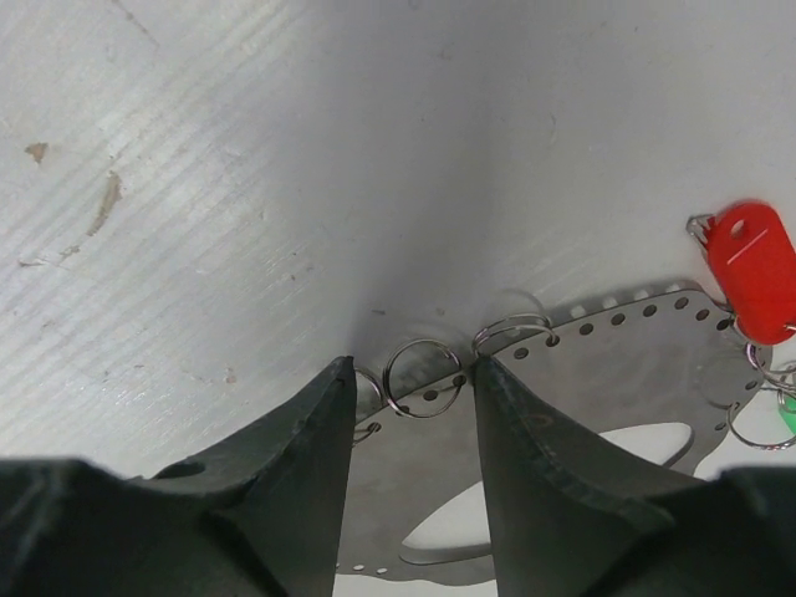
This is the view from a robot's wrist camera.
After spinning the image a full circle, would the red tag at column 753, row 260 lie left or right of centre?

Right.

Which way should the red tag at column 753, row 260 be pushed to move it toward the nearest side edge of the photo, left or right?

Right.

